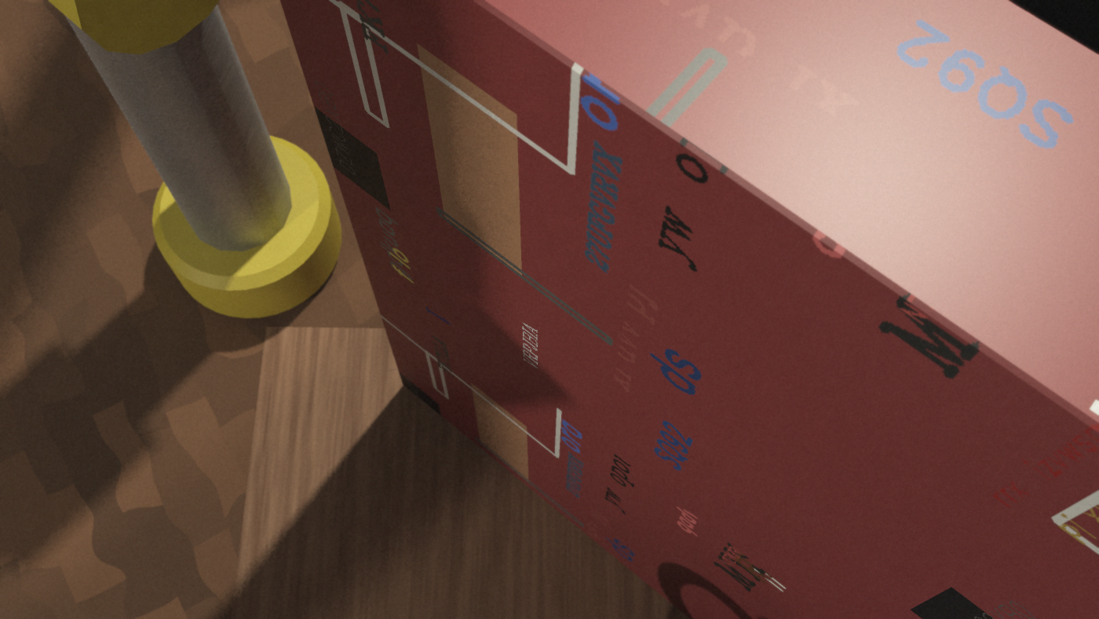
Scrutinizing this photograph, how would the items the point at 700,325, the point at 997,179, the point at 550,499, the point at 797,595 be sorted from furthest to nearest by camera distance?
the point at 550,499
the point at 797,595
the point at 700,325
the point at 997,179

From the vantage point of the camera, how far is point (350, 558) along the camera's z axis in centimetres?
43.3

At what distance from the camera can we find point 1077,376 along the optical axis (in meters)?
0.160

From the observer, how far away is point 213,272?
1.448 feet

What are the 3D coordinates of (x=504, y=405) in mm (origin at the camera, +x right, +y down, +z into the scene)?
(-15, 31, 373)

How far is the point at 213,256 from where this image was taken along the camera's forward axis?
444 millimetres

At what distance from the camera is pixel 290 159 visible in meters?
0.461

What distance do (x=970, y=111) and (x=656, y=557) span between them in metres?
0.241

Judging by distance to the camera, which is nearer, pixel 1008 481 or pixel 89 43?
pixel 1008 481

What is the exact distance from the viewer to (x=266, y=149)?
412 mm

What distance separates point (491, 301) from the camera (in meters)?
0.299

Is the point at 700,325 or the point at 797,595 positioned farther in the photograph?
the point at 797,595

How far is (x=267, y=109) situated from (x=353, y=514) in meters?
0.187

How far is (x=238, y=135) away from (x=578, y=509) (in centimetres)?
17.4

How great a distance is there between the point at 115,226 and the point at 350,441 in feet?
0.462

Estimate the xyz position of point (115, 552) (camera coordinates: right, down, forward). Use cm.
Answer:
(-16.2, 9.1, 43.4)

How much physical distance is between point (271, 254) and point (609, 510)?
0.544 ft

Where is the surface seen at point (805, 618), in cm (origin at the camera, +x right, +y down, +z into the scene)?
(7.1, 8.6, 32.3)

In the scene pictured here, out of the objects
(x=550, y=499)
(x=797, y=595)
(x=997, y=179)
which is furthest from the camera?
(x=550, y=499)

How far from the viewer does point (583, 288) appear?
0.814 ft

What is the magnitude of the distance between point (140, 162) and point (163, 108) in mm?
157

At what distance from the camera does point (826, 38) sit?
183mm
